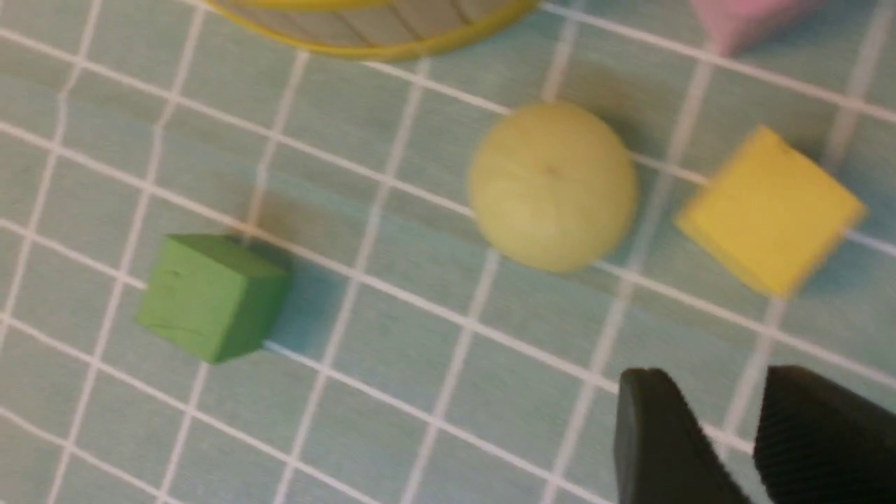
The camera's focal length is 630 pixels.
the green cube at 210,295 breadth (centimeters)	4.9
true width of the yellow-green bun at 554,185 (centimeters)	5.8
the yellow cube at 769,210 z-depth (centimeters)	18.9
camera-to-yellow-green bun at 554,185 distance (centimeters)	20.0
